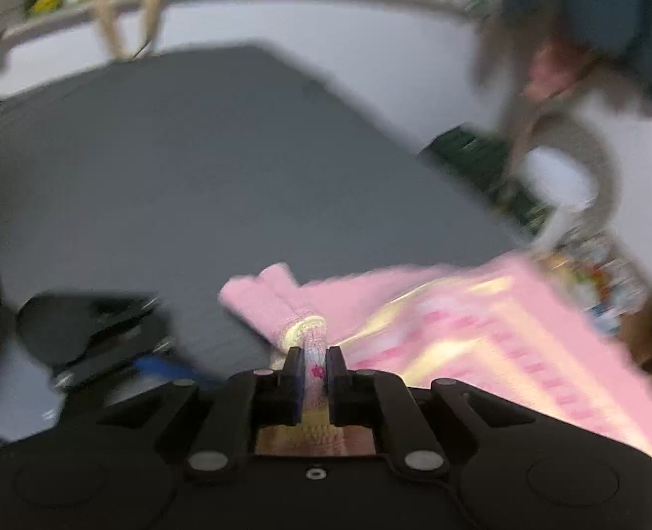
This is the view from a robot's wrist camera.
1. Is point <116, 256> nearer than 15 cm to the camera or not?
No.
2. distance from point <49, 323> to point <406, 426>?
Approx. 17.9 cm.
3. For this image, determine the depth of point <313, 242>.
Approx. 29.1 cm.
